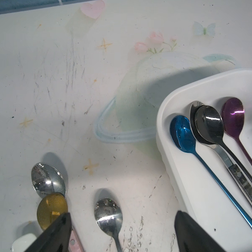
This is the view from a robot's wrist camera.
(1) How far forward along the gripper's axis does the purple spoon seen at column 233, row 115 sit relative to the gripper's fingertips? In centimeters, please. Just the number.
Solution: 13.1
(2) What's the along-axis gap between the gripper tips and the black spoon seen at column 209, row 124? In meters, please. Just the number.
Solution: 0.115
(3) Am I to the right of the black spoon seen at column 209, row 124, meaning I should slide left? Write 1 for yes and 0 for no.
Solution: 0
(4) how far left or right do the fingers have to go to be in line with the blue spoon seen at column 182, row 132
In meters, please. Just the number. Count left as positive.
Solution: -0.082
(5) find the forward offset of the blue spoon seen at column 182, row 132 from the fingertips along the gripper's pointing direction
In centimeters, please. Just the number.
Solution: 11.4
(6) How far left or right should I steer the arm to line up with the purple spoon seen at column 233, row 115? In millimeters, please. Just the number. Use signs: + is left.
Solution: -161
